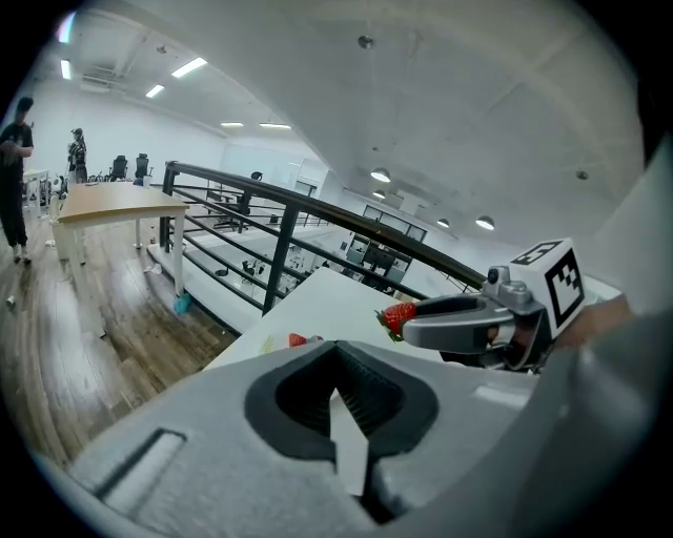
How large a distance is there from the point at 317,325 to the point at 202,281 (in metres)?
1.400

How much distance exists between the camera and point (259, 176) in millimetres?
2449

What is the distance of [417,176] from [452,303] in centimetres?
616.2

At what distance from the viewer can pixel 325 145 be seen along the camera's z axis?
10.968 feet

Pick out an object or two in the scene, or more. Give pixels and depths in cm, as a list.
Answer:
- held berry [399, 314]: 14.7 cm

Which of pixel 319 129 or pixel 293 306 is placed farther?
pixel 319 129

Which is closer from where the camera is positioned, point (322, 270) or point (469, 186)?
point (322, 270)

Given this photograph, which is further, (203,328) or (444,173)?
(444,173)

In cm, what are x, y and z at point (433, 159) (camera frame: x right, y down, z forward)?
(278.7, -293.1, 352.0)

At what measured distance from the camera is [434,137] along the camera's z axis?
2749 millimetres

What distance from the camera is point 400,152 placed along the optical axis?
3.955m

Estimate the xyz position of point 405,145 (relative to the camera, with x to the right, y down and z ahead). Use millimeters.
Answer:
(1952, -3246, 3528)

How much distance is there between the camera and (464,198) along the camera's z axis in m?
4.348

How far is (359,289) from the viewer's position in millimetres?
602

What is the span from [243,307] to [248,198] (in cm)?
199.8

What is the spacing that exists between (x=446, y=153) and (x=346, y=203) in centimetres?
448.0

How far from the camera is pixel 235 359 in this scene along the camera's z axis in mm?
199

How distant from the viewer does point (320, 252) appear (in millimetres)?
809
